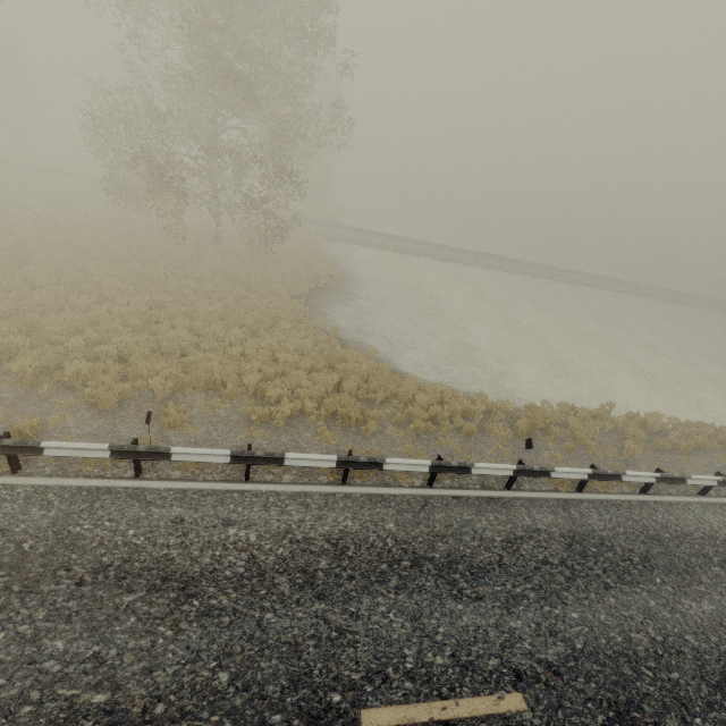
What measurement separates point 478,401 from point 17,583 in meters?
11.3

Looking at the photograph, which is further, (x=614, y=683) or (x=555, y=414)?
(x=555, y=414)

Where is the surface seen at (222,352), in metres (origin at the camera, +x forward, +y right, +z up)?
(11.46, -4.42, 0.34)

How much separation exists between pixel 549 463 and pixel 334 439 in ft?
19.2

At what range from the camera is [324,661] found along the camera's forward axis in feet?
15.7

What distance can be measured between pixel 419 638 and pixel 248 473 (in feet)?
13.5

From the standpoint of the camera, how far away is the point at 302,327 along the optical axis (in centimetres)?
1441

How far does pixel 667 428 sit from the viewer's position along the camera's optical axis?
13641 mm

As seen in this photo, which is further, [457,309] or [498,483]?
[457,309]

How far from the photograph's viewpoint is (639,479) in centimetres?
888

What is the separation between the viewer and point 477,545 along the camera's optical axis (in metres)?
6.92

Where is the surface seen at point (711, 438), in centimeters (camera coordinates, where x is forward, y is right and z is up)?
(1335, 1283, -277)

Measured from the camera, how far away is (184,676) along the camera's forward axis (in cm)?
438

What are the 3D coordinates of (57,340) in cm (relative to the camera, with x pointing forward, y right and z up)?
(1046, -881, 64)

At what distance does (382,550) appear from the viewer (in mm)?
6418

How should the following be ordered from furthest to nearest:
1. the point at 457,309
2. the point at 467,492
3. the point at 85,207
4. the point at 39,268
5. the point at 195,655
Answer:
the point at 85,207 > the point at 457,309 > the point at 39,268 > the point at 467,492 > the point at 195,655

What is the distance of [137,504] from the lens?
6324mm

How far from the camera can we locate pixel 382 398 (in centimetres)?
1139

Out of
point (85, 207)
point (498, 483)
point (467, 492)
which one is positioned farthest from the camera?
point (85, 207)

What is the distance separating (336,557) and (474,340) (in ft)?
48.4

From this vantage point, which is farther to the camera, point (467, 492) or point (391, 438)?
point (391, 438)

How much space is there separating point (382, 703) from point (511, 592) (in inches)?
111

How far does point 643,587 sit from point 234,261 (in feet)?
65.7
